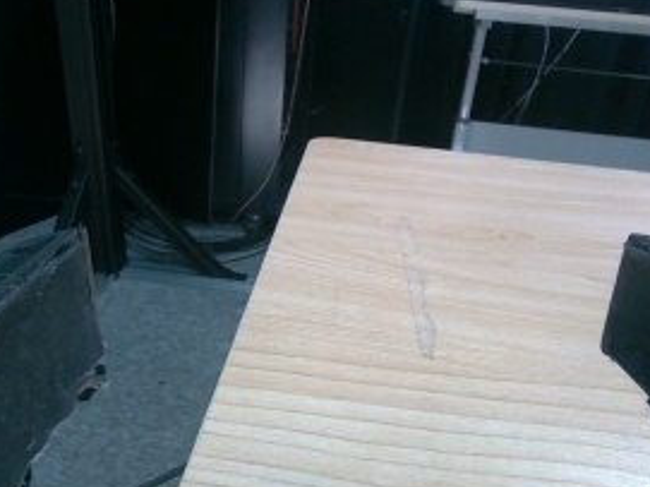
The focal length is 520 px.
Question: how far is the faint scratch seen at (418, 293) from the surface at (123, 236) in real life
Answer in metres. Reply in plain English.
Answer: About 1.28 m apart.

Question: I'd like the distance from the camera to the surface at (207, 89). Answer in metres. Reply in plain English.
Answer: Roughly 1.45 m from the viewpoint.

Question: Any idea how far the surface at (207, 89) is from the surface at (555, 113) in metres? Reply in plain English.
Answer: About 1.23 m.

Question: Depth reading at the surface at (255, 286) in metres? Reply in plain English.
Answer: The camera is 0.26 m from the surface at (255, 286).

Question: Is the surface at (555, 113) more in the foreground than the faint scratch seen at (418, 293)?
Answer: no

